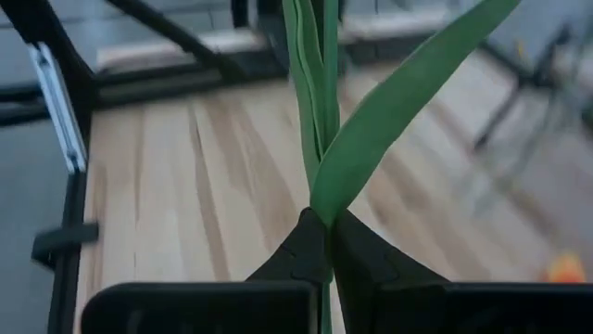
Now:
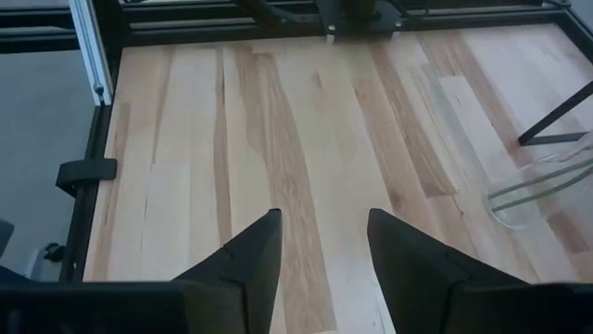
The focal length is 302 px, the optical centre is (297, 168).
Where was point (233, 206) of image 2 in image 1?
[226, 248]
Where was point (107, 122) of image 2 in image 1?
[84, 188]
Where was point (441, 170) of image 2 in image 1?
[415, 182]
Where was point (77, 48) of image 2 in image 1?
[46, 119]
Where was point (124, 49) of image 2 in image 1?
[94, 114]
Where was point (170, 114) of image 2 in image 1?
[148, 169]
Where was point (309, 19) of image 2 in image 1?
[269, 67]
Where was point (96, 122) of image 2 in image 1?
[71, 190]
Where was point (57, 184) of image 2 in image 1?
[34, 256]
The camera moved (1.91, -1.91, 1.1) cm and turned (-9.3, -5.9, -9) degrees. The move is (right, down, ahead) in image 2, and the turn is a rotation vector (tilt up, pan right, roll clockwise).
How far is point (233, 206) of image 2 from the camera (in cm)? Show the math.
Same point in image 1: (226, 248)
Lens distortion: small
Corrected for the turn = (226, 248) rotated by (9.3, 5.9, 9) degrees = (252, 187)
Parallax in x = 252 - 233 = 19 px
Pixels from centre = 252 - 297 = -45 px
Depth = (focal length × move right - pixels from centre × move ahead) / parallax = (302 × 1.91 - (-45) × 1.1) / 19 = (576.82 - (-49.5)) / 19 = 626.32 / 19 = 33.0 cm
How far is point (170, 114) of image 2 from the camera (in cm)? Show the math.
Same point in image 1: (148, 169)
Lens distortion: small
Corrected for the turn = (148, 169) rotated by (9.3, 5.9, 9) degrees = (188, 100)
Parallax in x = 188 - 170 = 18 px
Pixels from centre = 188 - 297 = -109 px
Depth = (focal length × move right - pixels from centre × move ahead) / parallax = (302 × 1.91 - (-109) × 1.1) / 18 = (576.82 - (-119.9)) / 18 = 696.72 / 18 = 38.7 cm
